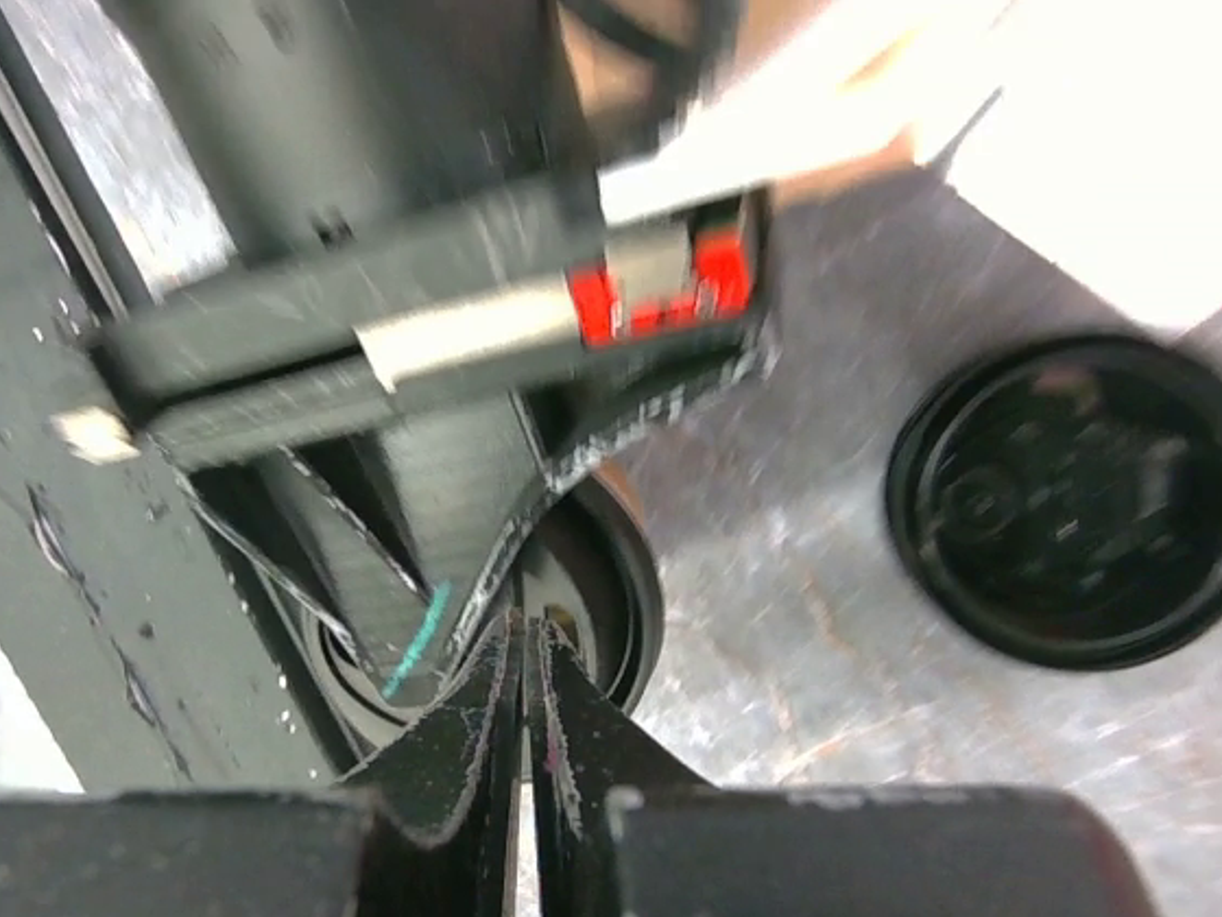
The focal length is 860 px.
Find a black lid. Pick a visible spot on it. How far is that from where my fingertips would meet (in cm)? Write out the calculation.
Where the fingertips would meet: at (524, 641), depth ~ 14.9 cm
Black lid: at (1065, 474), depth ~ 23.1 cm
Ahead = object depth - fingertip depth = 23.1 - 14.9 = 8.2 cm
Right of the fingertips ~ 14.7 cm
Down from the fingertips ~ -3.4 cm
Straight-line distance = sqrt(ahead**2 + right**2 + down**2) = sqrt(8.2**2 + 14.7**2 + (-3.4)**2) = 17.2 cm
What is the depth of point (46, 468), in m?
0.329
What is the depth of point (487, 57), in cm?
10.3
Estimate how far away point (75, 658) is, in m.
0.346
